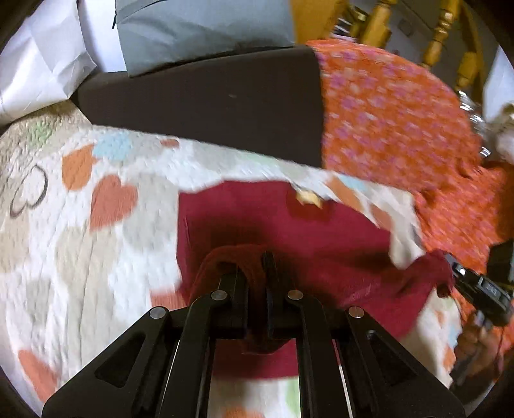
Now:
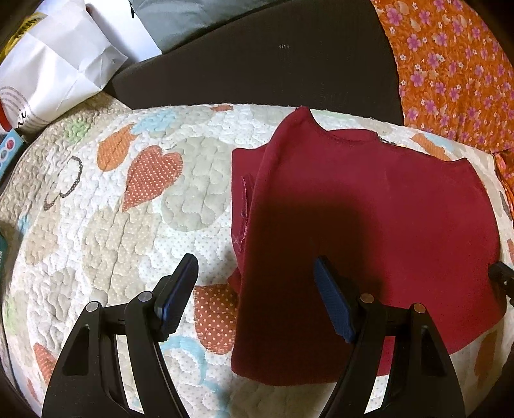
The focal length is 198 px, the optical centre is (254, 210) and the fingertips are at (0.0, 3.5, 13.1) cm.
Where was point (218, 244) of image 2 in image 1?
[166, 264]
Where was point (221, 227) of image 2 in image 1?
[168, 252]
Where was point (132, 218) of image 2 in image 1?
[98, 238]
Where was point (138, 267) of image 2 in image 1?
[107, 279]
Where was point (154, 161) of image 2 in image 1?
[114, 190]
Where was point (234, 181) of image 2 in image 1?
[177, 219]
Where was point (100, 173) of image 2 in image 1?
[65, 191]
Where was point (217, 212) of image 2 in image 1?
[164, 240]
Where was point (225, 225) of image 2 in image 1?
[171, 251]
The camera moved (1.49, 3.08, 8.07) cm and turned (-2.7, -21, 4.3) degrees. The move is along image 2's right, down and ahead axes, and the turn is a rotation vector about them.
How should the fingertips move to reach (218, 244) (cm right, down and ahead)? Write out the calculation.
In image 1: (166, 264)
Lens distortion: too large to triangulate
Estimated depth ≈ 17.5 cm
Right of the camera = (x - centre x) * depth / focal length = (218 - 254) * 17.5 / 198 = -3.2 cm
Down from the camera = (y - centre y) * depth / focal length = (244 - 210) * 17.5 / 198 = 3.0 cm
Offset = (right, down, depth) - fingertips = (-3.2, 3.0, 17.5) - (0.0, 3.5, 13.1) = (-3.2, -0.5, 4.4) cm
Would closing now pinch that exact spot? no
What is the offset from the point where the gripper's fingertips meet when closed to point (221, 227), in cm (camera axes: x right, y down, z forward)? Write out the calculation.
In image 1: (168, 252)
Lens distortion: too large to triangulate
Estimated depth ≈ 18.3 cm
Right of the camera = (x - centre x) * depth / focal length = (221 - 254) * 18.3 / 198 = -3.0 cm
Down from the camera = (y - centre y) * depth / focal length = (227 - 210) * 18.3 / 198 = 1.6 cm
Offset = (right, down, depth) - fingertips = (-3.0, 1.6, 18.3) - (0.0, 3.5, 13.1) = (-3.0, -1.9, 5.2) cm
Would closing now pinch that exact spot? no
